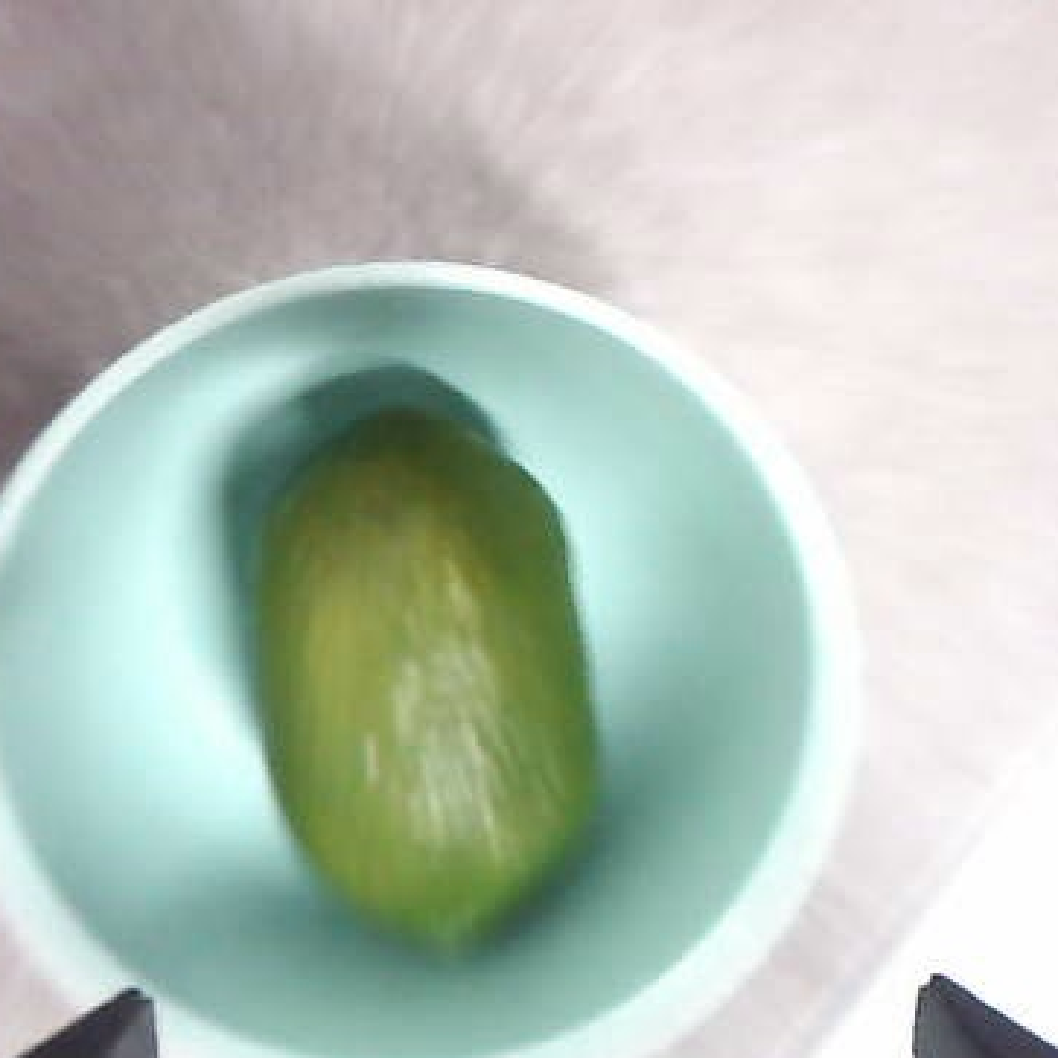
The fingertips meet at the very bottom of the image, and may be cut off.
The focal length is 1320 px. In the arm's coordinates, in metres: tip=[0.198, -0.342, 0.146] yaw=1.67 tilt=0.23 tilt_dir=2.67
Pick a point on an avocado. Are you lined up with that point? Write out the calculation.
Avocado: pixel (426, 680)
Going straight down, the gripper lands at: (485, 822)
Offset right in the image ≈ -0.008 m
Offset up in the image ≈ 0.022 m
Image right, in the arm's axes = (cos(yaw), sin(yaw)) = (cos(1.67), sin(1.67)) = (-0.099, 0.995)
Image up, in the arm's axes = (-sin(yaw), cos(yaw)) = (-0.995, -0.099)
Move = offset right × image right + offset up × image up = -0.008 × (-0.099, 0.995) + 0.022 × (-0.995, -0.099) = (-0.021, -0.010) m
New position = tip + move = (0.198, -0.342) + (-0.021, -0.010) = (0.177, -0.352) m
Length of the move = √((-0.021)² + (-0.010)²) = 0.023 m
Lined up (within 0.02 m)? 0.023 ≥ 0.02, so no
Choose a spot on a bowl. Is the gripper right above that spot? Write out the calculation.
Bowl: pixel (68, 733)
Going straight down, the gripper lands at: (485, 822)
Offset right in the image ≈ -0.060 m
Offset up in the image ≈ 0.013 m
Image right, in the arm's axes = (cos(yaw), sin(yaw)) = (cos(1.67), sin(1.67)) = (-0.099, 0.995)
Image up, in the arm's axes = (-sin(yaw), cos(yaw)) = (-0.995, -0.099)
Move = offset right × image right + offset up × image up = -0.060 × (-0.099, 0.995) + 0.013 × (-0.995, -0.099) = (-0.007, -0.061) m
New position = tip + move = (0.198, -0.342) + (-0.007, -0.061) = (0.191, -0.403) m
Length of the move = √((-0.007)² + (-0.061)²) = 0.061 m
Lined up (within 0.02 m)? 0.061 ≥ 0.02, so no
